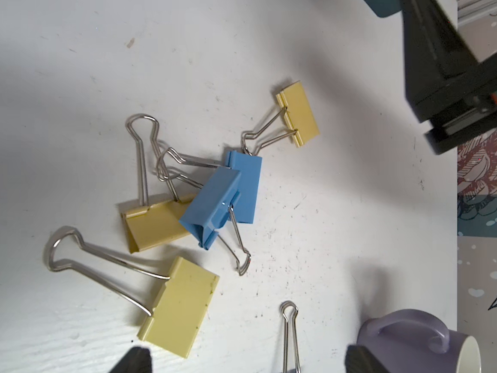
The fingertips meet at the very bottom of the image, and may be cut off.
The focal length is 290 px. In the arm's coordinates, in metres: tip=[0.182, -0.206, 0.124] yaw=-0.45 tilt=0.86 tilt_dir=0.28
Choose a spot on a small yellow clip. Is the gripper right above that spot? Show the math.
Small yellow clip: at (300, 114)
Where the gripper would land: (129, 288)
Gap right in the image ~ 0.145 m
Gap up in the image ~ 0.130 m
Image right, in the arm's axes = (cos(yaw), sin(yaw)) = (cos(-0.45), sin(-0.45)) = (0.900, -0.435)
Image up, in the arm's axes = (-sin(yaw), cos(yaw)) = (0.435, 0.900)
Move = gap right * image right + gap up * image up = 0.145 * (0.900, -0.435) + 0.130 * (0.435, 0.900) = (0.187, 0.054) m
Target = tip + move = (0.182, -0.206) + (0.187, 0.054) = (0.369, -0.152) m
Length of the move = sqrt(0.187**2 + 0.054**2) = 0.195 m
Lined up (within 0.02 m)? 0.195 >= 0.02, so no
